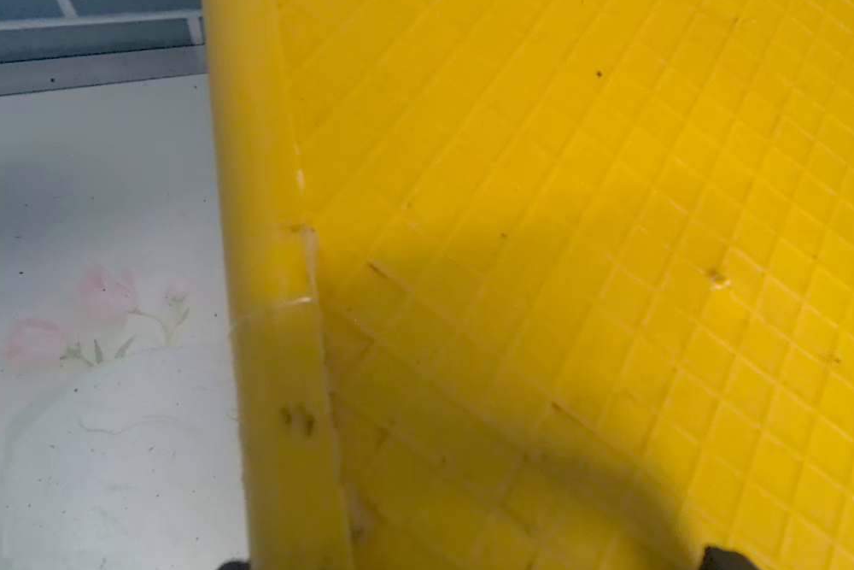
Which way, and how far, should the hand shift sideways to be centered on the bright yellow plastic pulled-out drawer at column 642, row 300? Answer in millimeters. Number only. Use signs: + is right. 32
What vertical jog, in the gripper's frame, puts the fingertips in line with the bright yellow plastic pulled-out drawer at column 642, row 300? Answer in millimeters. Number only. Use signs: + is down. -27
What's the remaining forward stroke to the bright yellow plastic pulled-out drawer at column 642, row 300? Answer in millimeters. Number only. 32
